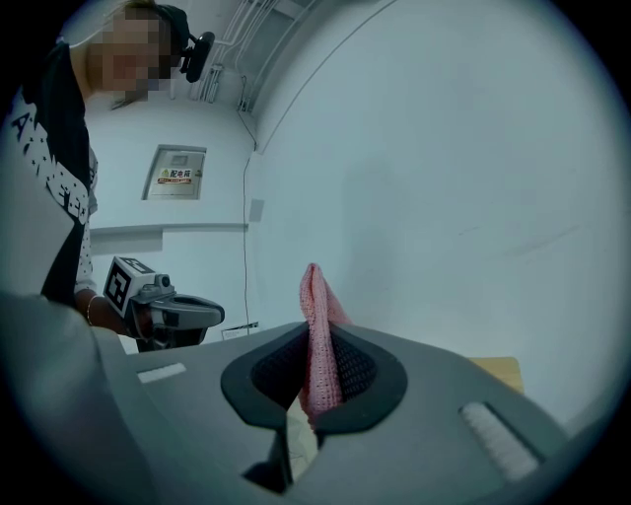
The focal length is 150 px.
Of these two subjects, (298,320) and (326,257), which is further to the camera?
(298,320)

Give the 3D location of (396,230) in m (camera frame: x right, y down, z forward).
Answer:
(0.215, -0.050, 0.371)

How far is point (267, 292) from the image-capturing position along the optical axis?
1.10 m

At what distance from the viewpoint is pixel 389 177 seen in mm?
372

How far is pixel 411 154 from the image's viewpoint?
31.4 centimetres

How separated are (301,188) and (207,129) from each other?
4.562 ft

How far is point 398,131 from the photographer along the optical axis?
329 mm

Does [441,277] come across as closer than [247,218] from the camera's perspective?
Yes

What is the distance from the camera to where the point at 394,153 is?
0.35m

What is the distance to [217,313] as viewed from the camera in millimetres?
174

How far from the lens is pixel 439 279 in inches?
11.33

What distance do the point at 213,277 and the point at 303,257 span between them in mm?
757

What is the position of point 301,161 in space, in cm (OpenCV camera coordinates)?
(-8.2, -46.2, 71.5)

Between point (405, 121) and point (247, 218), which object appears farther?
point (247, 218)

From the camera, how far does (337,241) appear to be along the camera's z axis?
546mm

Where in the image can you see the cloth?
(316, 345)

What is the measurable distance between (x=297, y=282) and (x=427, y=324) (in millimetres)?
609

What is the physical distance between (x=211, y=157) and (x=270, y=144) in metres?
0.58
